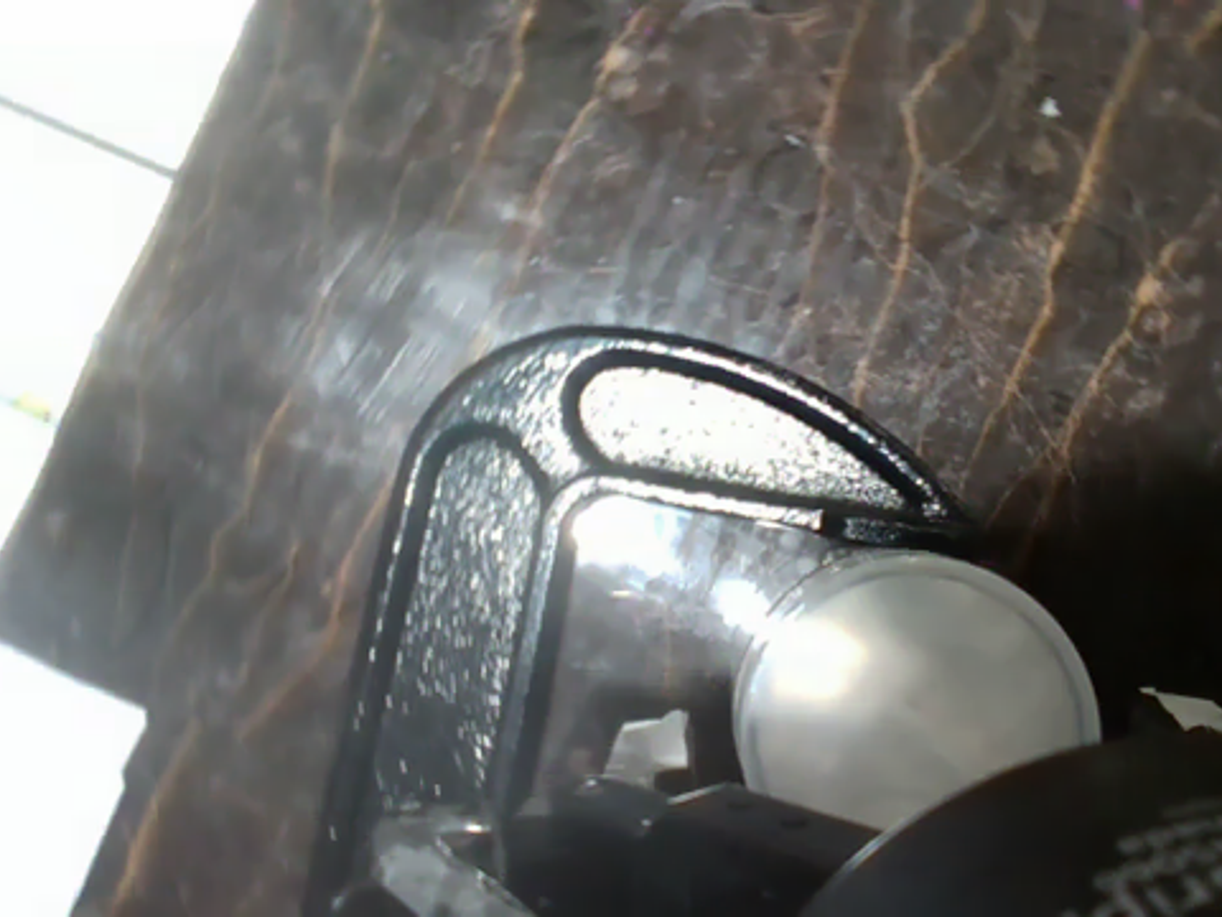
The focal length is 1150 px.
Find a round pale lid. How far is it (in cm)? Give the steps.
Pixel: (915, 686)
Edges: (738, 745), (1051, 616)
Size in the image = √((1051 − 738)² + (745 − 616)²) = 339 px
Actual size ≈ 6.4 cm
Distance = focal length × actual size ÷ size in the image = 1150 × 6.4 ÷ 339 = 21.7 cm
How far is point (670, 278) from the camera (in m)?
0.294
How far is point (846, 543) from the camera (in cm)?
27.4
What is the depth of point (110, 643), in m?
0.294
